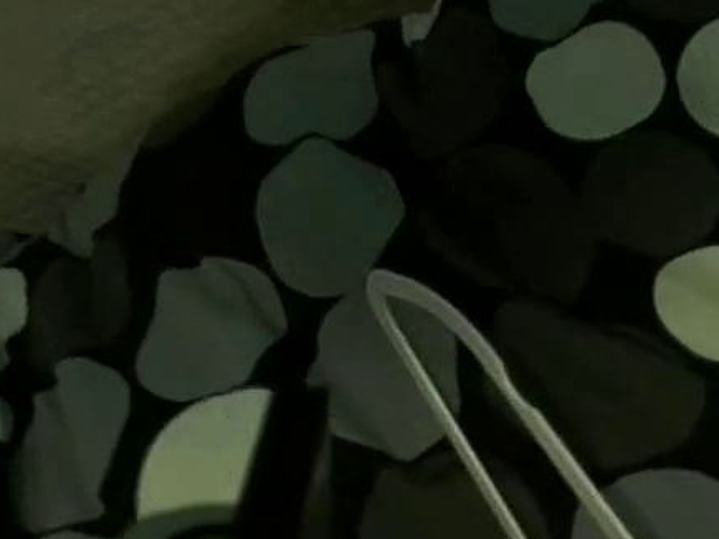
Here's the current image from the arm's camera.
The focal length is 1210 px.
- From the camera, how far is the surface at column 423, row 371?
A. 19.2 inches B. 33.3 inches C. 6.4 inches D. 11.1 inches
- A. 19.2 inches
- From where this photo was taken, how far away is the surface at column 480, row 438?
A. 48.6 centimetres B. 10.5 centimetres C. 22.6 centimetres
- A. 48.6 centimetres
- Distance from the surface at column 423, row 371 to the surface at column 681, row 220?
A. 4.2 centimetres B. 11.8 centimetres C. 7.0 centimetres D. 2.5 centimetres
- B. 11.8 centimetres
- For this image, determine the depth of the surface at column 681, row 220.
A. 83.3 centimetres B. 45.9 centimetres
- B. 45.9 centimetres
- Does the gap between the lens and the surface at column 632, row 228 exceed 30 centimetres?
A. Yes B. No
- A. Yes
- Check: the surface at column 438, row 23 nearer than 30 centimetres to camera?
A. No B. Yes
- A. No
